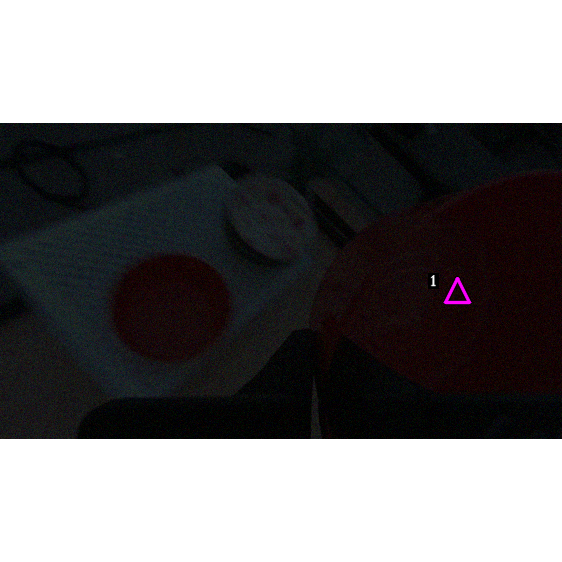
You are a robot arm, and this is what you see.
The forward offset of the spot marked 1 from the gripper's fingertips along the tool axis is 3.3 cm.
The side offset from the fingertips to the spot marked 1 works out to 7.5 cm right.
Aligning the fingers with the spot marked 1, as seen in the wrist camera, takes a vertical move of 0.5 cm up.
